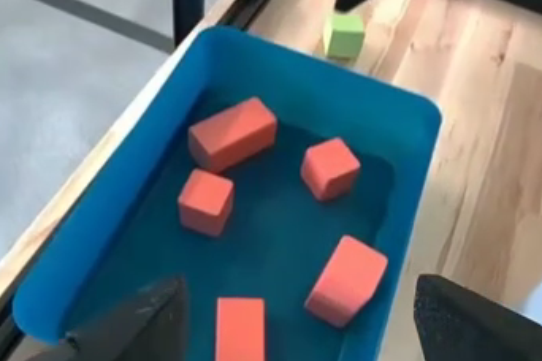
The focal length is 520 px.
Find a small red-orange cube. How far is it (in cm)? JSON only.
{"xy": [206, 195], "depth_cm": 34.2}
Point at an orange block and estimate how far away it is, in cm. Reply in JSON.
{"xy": [227, 136], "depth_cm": 36.8}
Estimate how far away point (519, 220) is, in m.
0.396
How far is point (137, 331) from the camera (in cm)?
7.8
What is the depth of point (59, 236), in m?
0.281
